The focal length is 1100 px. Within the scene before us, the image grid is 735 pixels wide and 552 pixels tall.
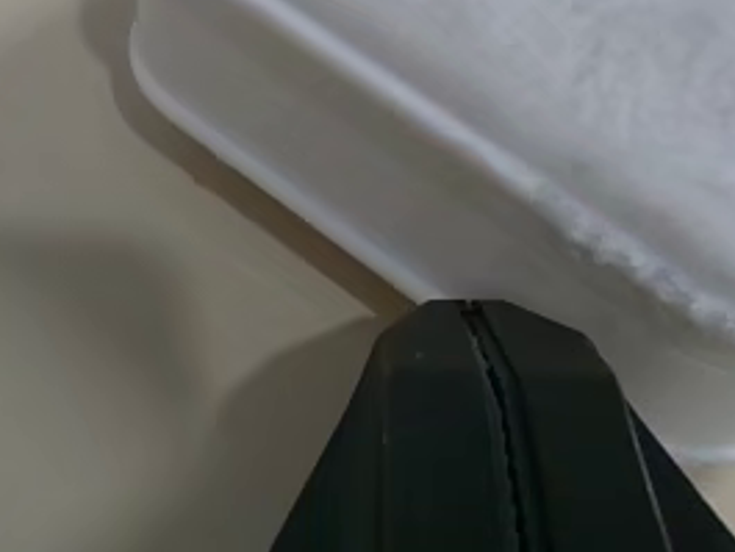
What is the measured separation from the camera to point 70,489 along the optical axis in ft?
0.317

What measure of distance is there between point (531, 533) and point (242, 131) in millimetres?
60

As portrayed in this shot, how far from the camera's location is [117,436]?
100mm

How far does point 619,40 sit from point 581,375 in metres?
0.035

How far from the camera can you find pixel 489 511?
0.064 metres

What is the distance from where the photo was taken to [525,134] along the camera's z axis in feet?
0.288

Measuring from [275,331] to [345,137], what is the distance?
2.1 centimetres

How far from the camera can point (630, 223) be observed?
85 millimetres

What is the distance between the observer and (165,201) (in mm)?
116

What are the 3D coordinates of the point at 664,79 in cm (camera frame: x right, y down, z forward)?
(2.5, -1.7, 9.3)

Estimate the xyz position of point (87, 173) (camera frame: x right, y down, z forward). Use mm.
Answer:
(-30, -11, 117)

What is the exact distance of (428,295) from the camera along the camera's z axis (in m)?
0.098

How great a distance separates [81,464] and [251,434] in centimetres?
1.5

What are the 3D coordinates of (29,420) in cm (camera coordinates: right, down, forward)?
(-3.1, 1.3, 10.0)

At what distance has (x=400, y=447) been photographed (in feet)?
0.220

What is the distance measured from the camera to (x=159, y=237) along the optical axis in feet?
0.372
